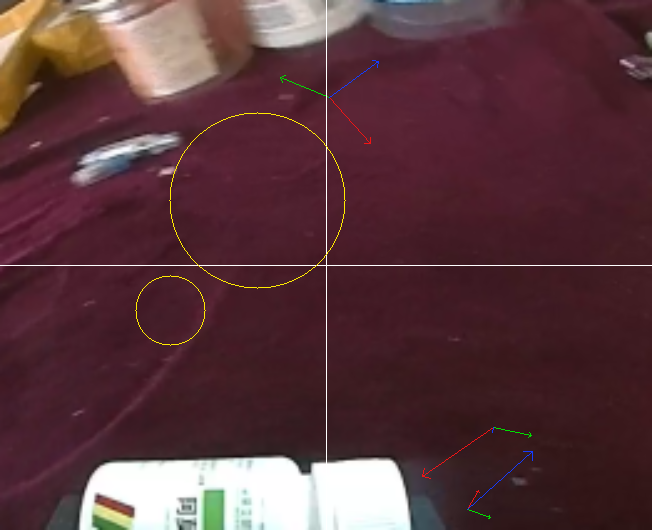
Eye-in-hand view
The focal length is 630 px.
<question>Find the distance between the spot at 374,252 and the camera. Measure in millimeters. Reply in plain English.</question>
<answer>Maybe 230mm.</answer>
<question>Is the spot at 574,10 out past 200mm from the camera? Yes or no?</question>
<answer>yes</answer>
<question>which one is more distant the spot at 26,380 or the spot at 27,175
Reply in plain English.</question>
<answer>The spot at 27,175 is further.</answer>
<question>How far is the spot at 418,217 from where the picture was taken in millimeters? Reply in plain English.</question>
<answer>It's roughly 236mm from the lens.</answer>
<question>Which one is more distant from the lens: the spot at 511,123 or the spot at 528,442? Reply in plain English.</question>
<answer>The spot at 511,123, by depth.</answer>
